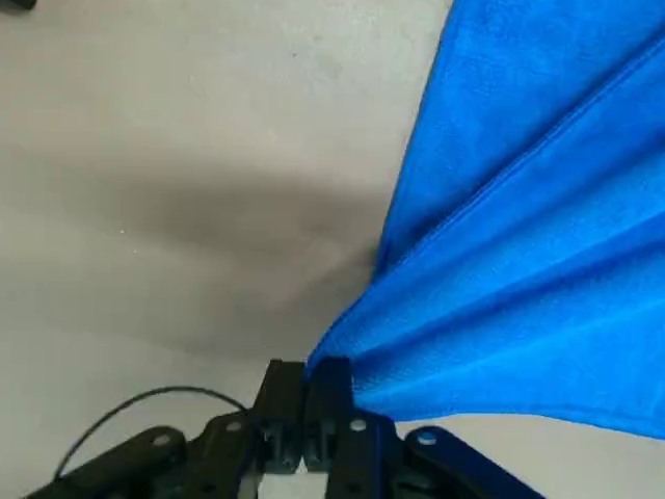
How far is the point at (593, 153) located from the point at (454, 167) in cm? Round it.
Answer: Approximately 7 cm.
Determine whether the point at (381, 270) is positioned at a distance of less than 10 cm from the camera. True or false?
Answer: False.
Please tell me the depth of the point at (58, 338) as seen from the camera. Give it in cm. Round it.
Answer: Approximately 21 cm.
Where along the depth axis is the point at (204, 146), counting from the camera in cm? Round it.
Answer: Approximately 18 cm.
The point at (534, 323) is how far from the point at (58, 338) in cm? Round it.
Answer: Approximately 25 cm.
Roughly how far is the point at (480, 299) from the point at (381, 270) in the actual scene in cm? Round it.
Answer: Approximately 5 cm.
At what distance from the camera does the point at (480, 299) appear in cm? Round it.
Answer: Approximately 20 cm.
